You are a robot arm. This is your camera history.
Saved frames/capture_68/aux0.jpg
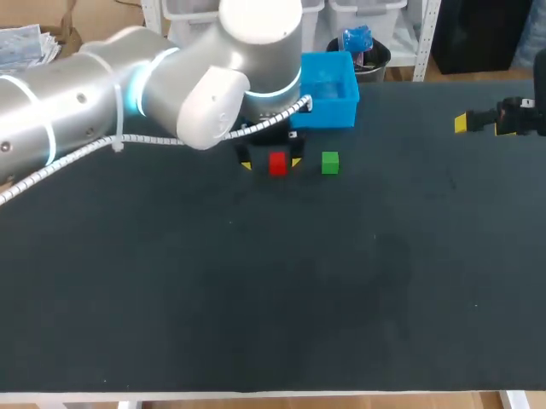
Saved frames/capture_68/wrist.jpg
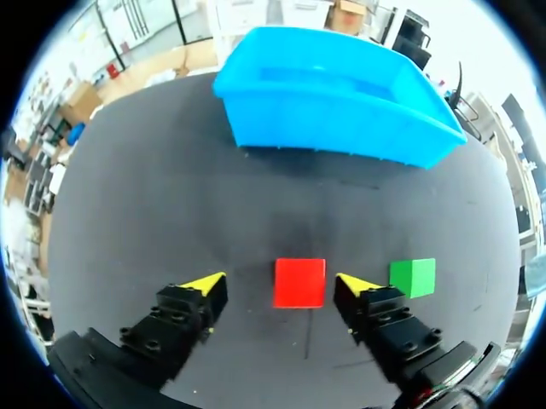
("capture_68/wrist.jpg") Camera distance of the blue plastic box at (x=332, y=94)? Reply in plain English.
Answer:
The blue plastic box at (x=332, y=94) sits about 94 mm away.
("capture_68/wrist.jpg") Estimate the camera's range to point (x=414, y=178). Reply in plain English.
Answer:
Close to 157 mm.
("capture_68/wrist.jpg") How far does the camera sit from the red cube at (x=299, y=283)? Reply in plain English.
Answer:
Maybe 97 mm.
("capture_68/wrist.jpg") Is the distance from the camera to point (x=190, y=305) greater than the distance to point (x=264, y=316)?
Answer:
no
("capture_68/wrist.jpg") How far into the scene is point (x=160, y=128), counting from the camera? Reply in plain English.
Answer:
Maybe 169 mm.
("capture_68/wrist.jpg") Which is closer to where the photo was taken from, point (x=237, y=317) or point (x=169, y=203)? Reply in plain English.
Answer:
Point (x=237, y=317), it seems.
